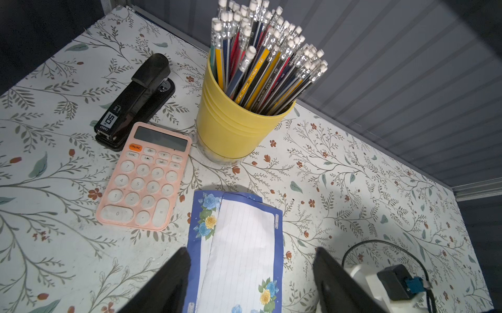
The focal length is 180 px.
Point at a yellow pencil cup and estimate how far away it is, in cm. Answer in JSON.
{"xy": [232, 129], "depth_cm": 20.6}
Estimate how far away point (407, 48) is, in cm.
35.0
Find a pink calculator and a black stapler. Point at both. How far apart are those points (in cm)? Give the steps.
Pink calculator: at (138, 200), depth ≈ 23.5 cm
Black stapler: at (136, 104), depth ≈ 25.4 cm
Difference across the image ≈ 12.6 cm
Depth difference = 25.4 - 23.5 = 1.9 cm
Straight-line distance = √(difference across the image² + depth difference²) = √(12.6² + 1.9²) = 12.7 cm
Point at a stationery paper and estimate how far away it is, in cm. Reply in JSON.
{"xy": [236, 226], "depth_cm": 27.4}
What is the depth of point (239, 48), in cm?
17.5
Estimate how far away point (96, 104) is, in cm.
26.9
